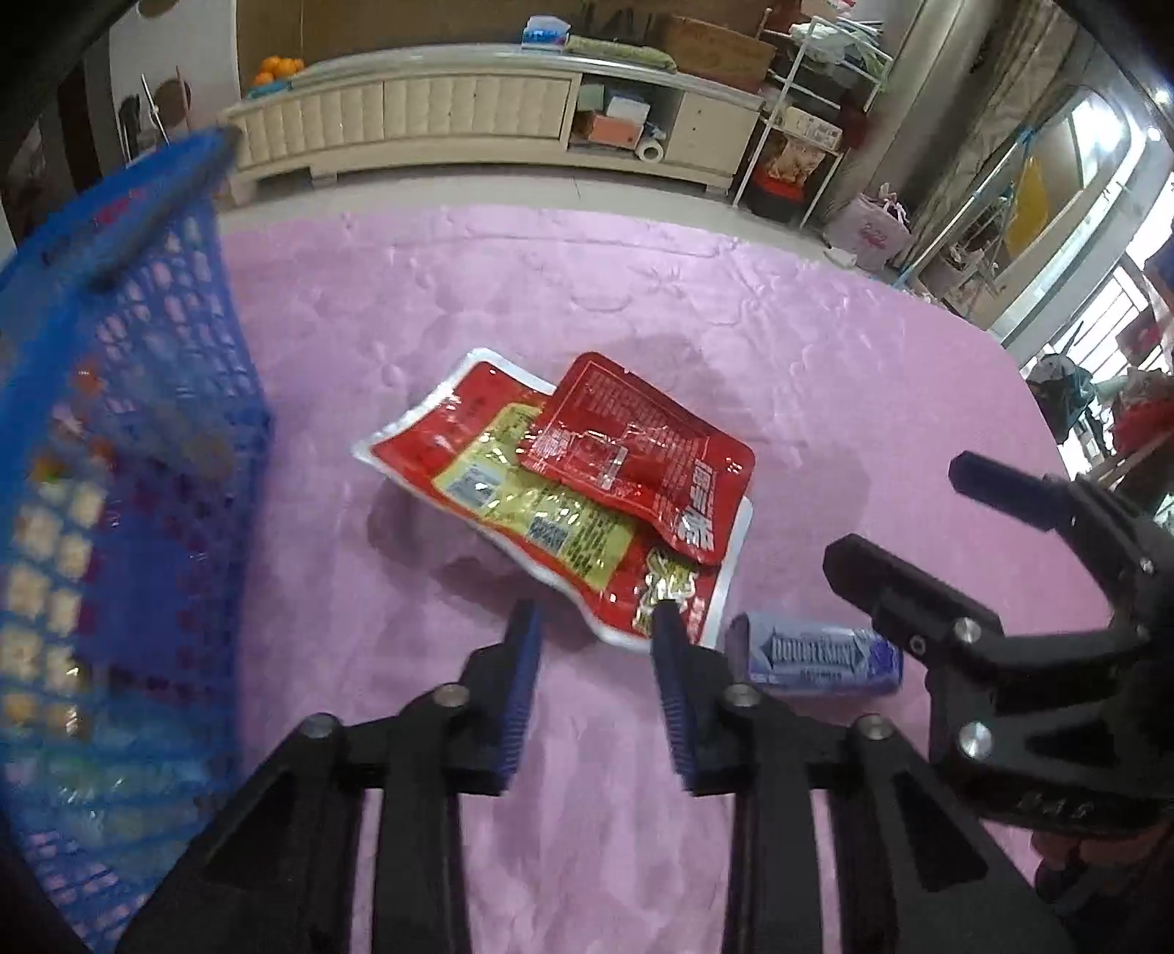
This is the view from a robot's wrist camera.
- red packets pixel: (588,485)
